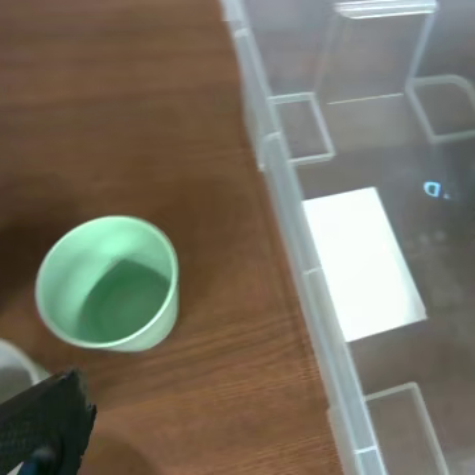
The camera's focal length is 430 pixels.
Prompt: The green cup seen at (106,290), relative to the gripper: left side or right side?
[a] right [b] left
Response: b

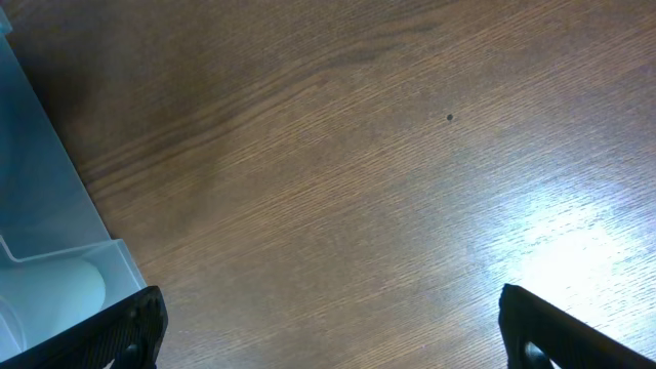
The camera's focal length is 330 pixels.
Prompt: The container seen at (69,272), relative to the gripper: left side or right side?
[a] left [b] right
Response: a

